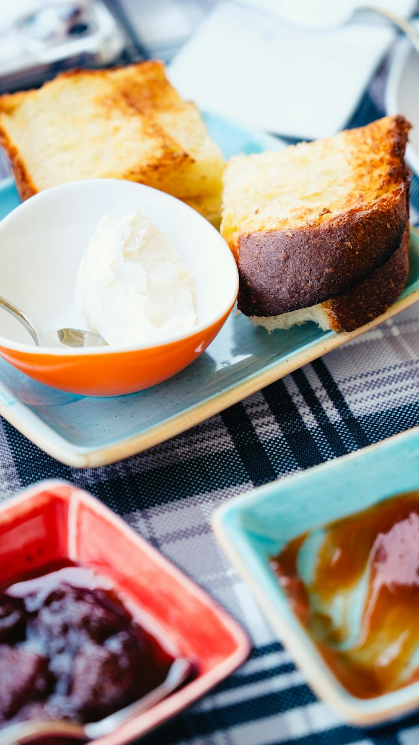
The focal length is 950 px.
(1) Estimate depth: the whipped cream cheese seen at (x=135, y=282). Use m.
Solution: 0.351 metres
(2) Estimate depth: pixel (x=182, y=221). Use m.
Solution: 0.382 metres
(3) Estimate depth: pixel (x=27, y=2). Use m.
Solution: 0.514 metres
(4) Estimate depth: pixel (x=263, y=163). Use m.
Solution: 0.402 metres
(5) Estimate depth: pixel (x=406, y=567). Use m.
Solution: 0.298 metres
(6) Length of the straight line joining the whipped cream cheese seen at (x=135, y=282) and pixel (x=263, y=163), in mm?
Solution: 90 millimetres
